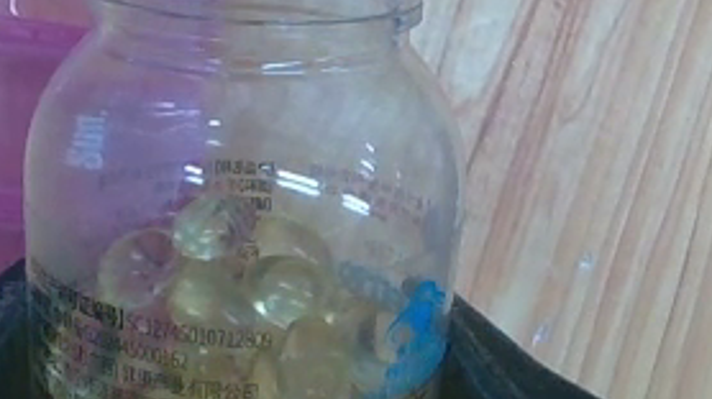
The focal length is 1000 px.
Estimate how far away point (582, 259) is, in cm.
19.6
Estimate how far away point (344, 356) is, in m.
0.10
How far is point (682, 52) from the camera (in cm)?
19.7
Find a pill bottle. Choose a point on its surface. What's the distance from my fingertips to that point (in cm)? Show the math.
Where the fingertips would meet: at (236, 292), depth ≈ 14.9 cm
Pill bottle: at (244, 164), depth ≈ 10.1 cm
Ahead = object depth − fingertip depth = 10.1 − 14.9 = -4.8 cm
Right of the fingertips ≈ 0.1 cm
Down from the fingertips ≈ -1.9 cm
Distance = √(ahead² + right² + down²) = √((-4.8)² + 0.1² + (-1.9)²) = 5.2 cm
